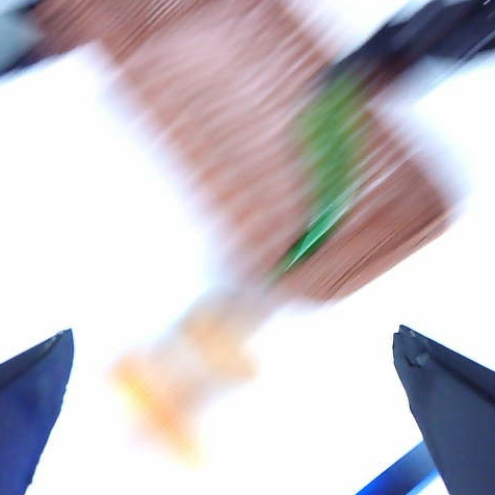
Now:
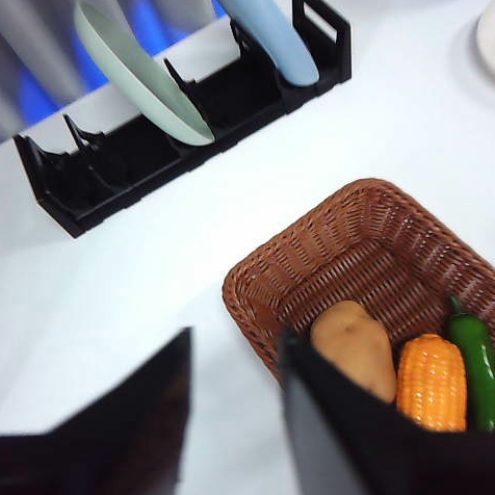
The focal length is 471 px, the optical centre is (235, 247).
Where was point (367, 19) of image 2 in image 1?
out of view
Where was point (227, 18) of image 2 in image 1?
out of view
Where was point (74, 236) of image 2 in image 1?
out of view
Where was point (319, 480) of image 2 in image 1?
on the gripper
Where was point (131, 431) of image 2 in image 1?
on the gripper
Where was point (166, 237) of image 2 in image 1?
out of view
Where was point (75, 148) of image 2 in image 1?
out of view
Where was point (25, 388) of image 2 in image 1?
out of view
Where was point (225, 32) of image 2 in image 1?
out of view
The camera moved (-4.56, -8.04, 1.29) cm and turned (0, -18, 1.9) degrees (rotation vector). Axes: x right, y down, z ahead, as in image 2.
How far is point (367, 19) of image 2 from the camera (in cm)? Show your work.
Match in image 1: out of view, so can't triangulate
Depth by eye ≈ 65.6 cm
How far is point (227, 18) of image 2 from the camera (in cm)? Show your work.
Match in image 1: out of view, so can't triangulate
Depth by eye ≈ 72.6 cm
